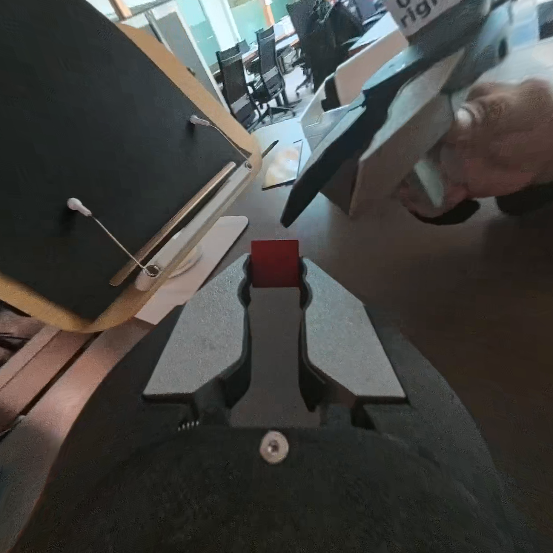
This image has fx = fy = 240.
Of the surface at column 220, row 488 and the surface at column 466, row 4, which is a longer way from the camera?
surface at column 466, row 4
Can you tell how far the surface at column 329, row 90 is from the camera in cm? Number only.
37.9
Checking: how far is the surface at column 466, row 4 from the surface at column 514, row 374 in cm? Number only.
22.6
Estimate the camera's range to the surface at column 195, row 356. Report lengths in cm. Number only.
7.3
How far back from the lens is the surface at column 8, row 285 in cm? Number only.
18.4
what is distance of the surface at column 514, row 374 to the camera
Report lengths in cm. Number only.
15.1
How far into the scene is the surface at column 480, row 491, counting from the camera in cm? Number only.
4.7
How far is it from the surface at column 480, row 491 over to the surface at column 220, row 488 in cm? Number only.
5.1
